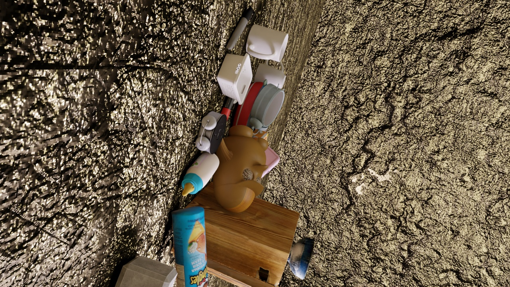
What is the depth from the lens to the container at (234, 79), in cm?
83.2
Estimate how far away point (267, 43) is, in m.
0.899
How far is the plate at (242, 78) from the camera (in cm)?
100.4
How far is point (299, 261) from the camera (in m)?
0.994
